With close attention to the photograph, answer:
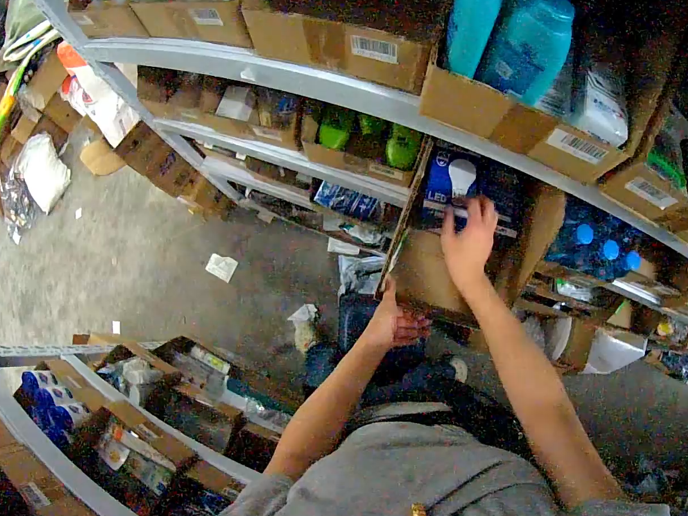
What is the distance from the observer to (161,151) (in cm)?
94.0

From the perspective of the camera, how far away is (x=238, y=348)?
1.34 metres

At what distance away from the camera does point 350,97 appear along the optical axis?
0.36m

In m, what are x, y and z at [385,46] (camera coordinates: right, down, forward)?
(0.031, -0.195, 0.277)

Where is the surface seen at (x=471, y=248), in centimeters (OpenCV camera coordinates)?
(16.5, -1.3, 42.9)

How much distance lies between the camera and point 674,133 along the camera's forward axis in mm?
254

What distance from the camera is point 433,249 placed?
52.7cm

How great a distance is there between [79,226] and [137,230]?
0.43 meters

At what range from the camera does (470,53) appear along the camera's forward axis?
0.769 ft

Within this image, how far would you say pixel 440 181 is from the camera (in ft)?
1.76

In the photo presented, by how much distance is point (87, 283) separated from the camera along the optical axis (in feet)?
4.89

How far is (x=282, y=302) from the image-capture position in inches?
55.02

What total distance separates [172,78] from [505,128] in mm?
667

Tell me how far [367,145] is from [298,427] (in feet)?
1.55

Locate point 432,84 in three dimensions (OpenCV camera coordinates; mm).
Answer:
(75, -157, 277)
